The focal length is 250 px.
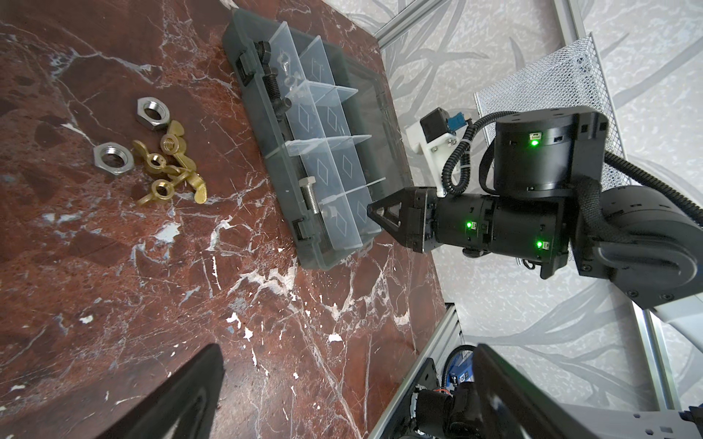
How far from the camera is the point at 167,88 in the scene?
0.816 feet

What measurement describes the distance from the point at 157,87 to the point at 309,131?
0.541ft

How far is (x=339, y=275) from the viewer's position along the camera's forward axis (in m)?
0.385

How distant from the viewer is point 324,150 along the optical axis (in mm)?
333

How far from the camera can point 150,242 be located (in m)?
0.216

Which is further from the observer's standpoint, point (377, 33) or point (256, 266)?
point (377, 33)

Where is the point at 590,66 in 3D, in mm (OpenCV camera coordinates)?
(412, -244, 421)

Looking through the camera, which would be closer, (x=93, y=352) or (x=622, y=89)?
(x=93, y=352)

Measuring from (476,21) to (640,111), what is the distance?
1.174ft

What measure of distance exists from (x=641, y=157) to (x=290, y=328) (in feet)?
2.196

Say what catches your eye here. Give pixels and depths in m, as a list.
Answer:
- wing nuts [156,161]: 0.229 m
- table [114,284]: 0.193 m
- organizer box [277,190]: 0.317 m

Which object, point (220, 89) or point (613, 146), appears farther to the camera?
point (613, 146)

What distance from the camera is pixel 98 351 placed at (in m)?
0.181

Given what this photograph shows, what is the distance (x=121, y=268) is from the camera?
0.198 m

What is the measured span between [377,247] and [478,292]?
14.56 inches

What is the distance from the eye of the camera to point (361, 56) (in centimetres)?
57.0

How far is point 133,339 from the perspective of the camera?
19.6 cm

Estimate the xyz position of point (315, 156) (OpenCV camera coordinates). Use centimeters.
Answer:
(-4.8, -8.1, 34.3)
